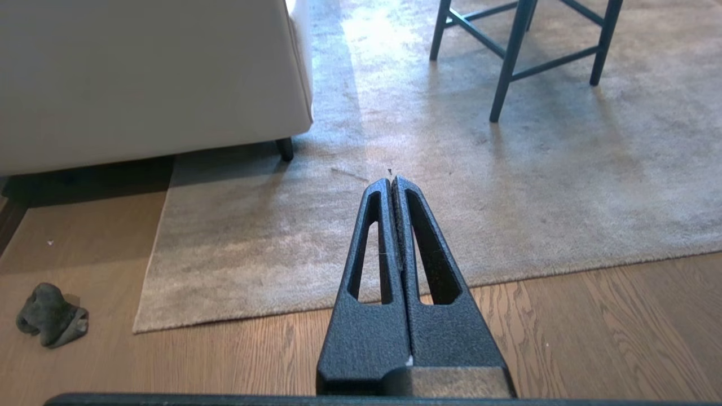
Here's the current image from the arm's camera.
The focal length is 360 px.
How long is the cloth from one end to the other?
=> 5.3 inches.
